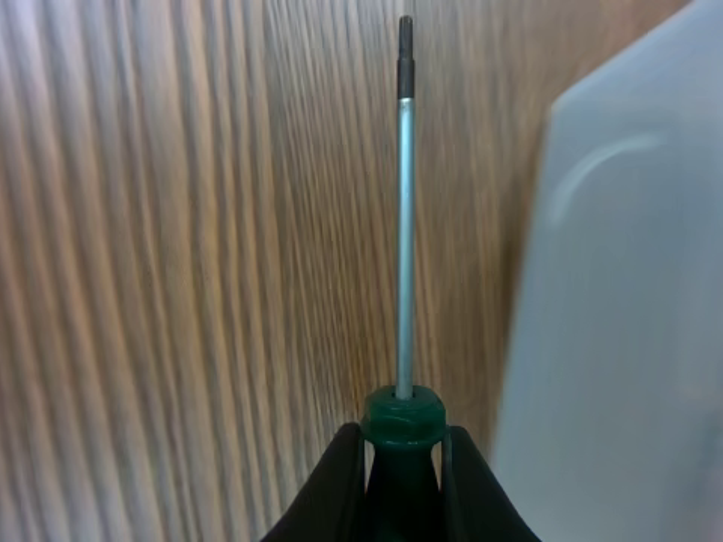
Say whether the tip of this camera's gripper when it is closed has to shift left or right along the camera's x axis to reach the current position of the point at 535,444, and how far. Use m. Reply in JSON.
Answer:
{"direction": "right", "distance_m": 0.048}

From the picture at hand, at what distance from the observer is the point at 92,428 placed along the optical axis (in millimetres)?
147

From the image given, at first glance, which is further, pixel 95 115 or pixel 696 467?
pixel 696 467

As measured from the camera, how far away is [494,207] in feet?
0.462

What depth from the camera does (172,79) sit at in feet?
0.437

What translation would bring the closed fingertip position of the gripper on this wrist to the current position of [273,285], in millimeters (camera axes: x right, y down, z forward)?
(-33, -30, 48)

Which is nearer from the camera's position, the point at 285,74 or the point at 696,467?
the point at 285,74

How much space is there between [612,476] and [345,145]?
0.448 ft

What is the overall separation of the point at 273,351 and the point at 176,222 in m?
0.045

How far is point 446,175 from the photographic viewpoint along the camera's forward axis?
13.9cm

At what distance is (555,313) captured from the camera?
5.75 inches

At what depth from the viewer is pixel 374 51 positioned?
0.438 ft

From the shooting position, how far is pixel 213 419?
0.148 metres

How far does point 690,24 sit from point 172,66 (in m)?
0.147

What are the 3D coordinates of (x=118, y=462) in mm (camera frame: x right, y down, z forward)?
(-71, 56, 149)

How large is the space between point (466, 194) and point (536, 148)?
0.082 ft

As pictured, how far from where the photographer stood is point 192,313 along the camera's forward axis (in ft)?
0.469

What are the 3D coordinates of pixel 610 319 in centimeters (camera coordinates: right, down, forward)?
(7.8, 1.5, 14.7)

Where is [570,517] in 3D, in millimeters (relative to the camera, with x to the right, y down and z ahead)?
(69, 82, 157)

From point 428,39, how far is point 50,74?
100mm

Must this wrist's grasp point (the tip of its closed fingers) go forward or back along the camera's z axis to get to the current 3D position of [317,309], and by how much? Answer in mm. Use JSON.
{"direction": "forward", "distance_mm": 49}

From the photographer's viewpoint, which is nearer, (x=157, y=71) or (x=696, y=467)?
(x=157, y=71)

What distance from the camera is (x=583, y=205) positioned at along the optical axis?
0.464 feet

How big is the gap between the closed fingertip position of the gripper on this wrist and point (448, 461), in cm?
2.7

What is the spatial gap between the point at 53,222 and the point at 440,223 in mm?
106
